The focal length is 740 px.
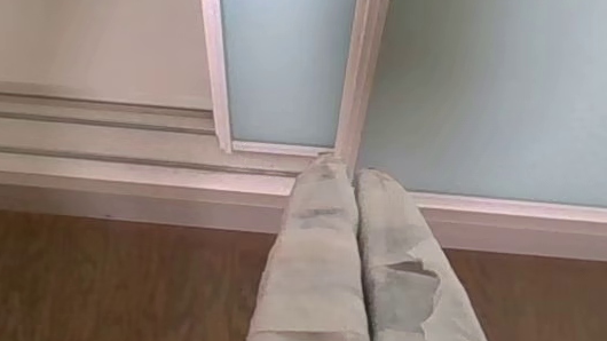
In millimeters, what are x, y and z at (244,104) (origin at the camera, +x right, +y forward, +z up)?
(-54, 692, 60)

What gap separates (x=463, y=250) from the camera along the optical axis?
0.809 metres

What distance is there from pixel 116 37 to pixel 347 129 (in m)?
0.331

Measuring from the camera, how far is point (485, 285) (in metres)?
0.795

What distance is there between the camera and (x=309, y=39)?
600 mm

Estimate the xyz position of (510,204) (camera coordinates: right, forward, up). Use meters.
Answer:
(0.206, 0.742, -0.035)

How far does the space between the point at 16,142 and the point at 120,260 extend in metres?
0.162

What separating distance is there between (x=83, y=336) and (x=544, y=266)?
497 millimetres

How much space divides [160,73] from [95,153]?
4.62 inches

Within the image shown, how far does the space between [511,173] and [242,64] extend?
0.870ft

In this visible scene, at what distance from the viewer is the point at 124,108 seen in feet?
2.591

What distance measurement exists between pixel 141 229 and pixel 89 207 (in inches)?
2.32

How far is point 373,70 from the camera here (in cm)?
56.8

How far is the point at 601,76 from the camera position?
1.829 ft

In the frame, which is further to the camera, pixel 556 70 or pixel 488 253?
pixel 488 253

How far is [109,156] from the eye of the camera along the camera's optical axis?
75.9 cm

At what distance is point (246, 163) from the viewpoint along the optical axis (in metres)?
0.764

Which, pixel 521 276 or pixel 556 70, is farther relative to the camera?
pixel 521 276

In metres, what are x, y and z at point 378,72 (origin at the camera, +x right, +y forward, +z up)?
(0.057, 0.573, 0.073)

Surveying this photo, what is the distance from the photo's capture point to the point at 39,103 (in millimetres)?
786
